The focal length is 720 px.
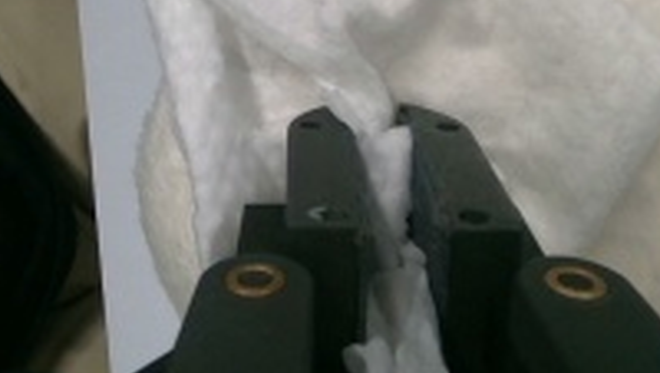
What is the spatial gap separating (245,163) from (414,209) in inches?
0.98

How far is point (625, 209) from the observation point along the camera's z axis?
12.5 cm

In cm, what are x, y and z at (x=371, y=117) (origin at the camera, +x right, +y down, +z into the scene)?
(0.6, -1.1, 10.9)

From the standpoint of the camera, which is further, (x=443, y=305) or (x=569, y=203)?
(x=569, y=203)

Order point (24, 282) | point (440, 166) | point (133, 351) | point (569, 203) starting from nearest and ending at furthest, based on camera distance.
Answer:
point (440, 166) < point (569, 203) < point (133, 351) < point (24, 282)

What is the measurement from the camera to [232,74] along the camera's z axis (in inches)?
4.25

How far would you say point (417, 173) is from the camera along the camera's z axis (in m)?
0.096

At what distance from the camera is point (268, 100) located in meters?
0.112

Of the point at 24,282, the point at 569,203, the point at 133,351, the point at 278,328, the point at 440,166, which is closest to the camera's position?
the point at 278,328

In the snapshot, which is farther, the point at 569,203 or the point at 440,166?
the point at 569,203

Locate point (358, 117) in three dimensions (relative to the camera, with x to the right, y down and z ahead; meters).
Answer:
(0.004, -0.011, 0.109)

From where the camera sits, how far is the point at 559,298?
6.9cm

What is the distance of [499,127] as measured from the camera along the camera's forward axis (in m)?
0.116

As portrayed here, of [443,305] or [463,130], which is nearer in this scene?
[443,305]

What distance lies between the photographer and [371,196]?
10.2 cm

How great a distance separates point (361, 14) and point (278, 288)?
48 mm

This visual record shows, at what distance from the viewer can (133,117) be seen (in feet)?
0.718

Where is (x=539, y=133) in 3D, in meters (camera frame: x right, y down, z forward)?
(0.033, -0.009, 0.115)

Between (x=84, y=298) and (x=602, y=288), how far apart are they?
321mm

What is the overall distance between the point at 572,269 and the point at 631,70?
45 mm

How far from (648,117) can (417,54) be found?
0.036 metres

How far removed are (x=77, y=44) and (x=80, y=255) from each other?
0.349 ft

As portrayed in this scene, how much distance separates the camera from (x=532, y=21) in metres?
0.108
